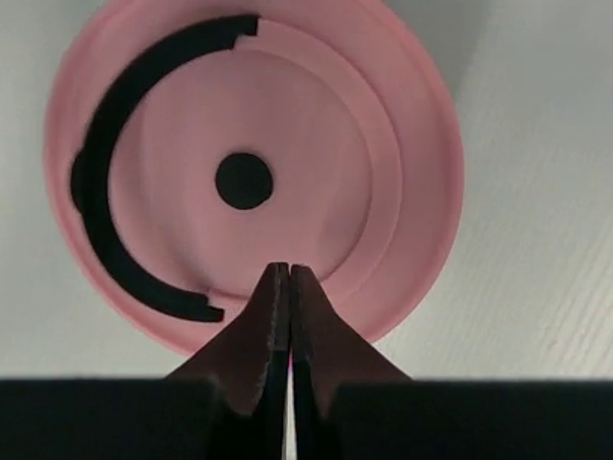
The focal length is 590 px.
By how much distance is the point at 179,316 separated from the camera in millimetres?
181

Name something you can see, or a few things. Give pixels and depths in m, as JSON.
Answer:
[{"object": "handle", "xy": [104, 195], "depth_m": 0.171}]

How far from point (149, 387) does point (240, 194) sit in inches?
5.54

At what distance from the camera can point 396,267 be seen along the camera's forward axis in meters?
0.171

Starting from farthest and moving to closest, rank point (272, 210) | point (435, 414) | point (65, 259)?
point (65, 259) > point (272, 210) > point (435, 414)

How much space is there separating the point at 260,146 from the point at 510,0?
0.109 meters

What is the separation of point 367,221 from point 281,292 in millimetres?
57

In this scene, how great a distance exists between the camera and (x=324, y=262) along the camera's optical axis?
0.175 meters

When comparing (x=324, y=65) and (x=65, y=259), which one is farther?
(x=65, y=259)

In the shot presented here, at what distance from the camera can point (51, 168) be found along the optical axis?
0.170 m

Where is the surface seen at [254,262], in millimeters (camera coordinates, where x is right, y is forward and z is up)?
(-16, 178, -10)

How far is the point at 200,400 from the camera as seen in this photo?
3.5 cm

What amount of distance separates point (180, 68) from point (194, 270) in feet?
0.196

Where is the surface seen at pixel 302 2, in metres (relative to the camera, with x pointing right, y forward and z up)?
(-0.001, 0.151, 0.060)

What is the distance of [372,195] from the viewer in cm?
16.7

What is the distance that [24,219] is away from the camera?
268 millimetres

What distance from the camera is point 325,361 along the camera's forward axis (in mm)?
85

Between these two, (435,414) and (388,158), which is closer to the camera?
(435,414)
